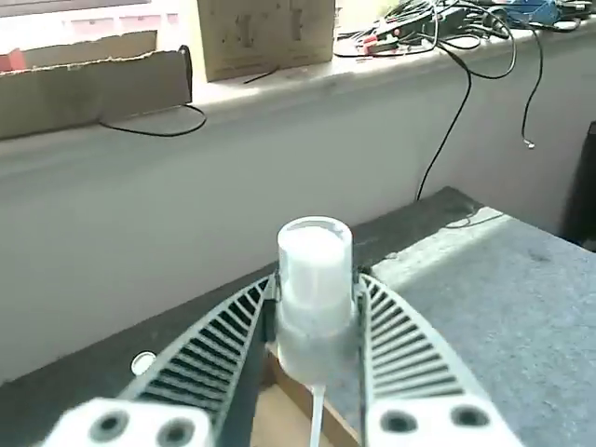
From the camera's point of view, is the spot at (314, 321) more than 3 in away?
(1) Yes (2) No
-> 1
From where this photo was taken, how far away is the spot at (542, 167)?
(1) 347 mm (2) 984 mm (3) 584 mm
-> 2
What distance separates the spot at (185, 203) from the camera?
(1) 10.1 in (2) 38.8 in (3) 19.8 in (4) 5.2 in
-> 3
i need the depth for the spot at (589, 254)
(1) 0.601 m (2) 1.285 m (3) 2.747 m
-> 1
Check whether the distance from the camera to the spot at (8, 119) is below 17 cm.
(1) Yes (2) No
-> 2
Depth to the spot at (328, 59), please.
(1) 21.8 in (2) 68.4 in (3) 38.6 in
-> 1
